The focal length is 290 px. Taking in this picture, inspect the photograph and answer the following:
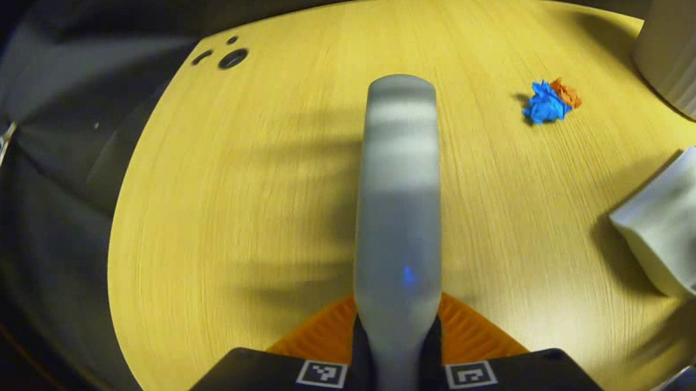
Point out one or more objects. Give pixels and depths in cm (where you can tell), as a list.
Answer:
- pale grey small broom (398,197): 11.6 cm
- wooden desktop (254,214): 23.6 cm
- blue paper scrap (544,106): 19.5 cm
- dustpan (687,227)

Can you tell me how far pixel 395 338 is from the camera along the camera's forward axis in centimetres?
10.0

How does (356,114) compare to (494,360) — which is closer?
(494,360)

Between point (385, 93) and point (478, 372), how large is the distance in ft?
0.477

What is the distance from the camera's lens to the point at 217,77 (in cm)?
34.9

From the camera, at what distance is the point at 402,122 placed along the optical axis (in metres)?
0.127

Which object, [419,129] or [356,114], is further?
[356,114]

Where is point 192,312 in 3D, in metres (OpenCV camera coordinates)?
(-0.148, 0.125, 0.209)

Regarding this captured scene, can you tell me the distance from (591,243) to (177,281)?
1.198 ft

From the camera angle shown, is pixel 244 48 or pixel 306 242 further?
pixel 244 48

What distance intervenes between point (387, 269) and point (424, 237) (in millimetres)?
21

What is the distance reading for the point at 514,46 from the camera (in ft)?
0.830

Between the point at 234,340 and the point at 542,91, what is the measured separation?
374 millimetres

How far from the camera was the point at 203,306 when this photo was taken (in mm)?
210

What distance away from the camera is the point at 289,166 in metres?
0.249

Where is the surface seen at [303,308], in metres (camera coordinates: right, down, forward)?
(-0.036, 0.096, 0.194)

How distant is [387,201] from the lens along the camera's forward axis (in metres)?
0.117

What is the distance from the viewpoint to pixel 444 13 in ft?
1.012
